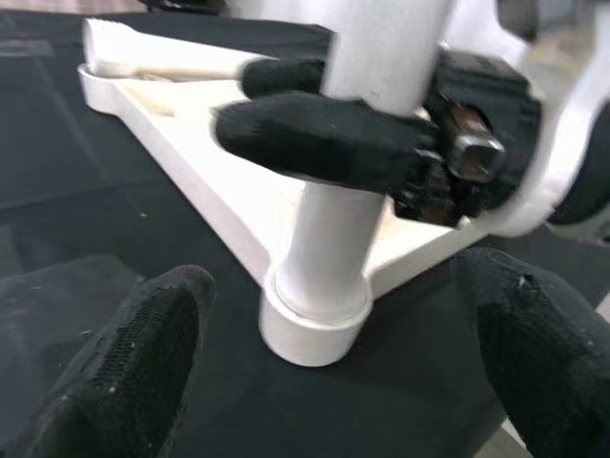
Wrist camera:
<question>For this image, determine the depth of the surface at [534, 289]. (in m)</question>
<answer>Approximately 0.072 meters.</answer>
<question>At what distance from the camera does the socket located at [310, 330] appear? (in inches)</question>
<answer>Approximately 6.9 inches.</answer>
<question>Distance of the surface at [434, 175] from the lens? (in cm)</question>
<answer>Approximately 10.8 centimeters.</answer>
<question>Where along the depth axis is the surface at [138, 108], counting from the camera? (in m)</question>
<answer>Approximately 0.309 meters.</answer>
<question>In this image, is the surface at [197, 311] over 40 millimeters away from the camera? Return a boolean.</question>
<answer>True</answer>
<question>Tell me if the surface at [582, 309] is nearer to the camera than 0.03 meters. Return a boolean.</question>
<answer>False</answer>
